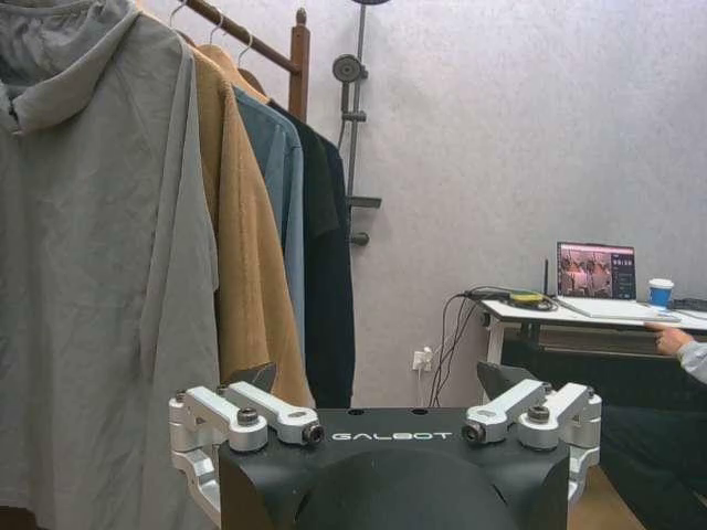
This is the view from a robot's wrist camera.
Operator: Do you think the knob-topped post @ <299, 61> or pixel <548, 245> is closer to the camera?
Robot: knob-topped post @ <299, 61>
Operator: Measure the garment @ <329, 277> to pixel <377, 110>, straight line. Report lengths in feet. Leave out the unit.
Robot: 3.7
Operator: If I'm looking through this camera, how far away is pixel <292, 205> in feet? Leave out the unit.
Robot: 2.4
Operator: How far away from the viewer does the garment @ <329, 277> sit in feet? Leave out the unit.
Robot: 2.9
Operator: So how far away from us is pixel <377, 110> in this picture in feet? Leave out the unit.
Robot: 5.7
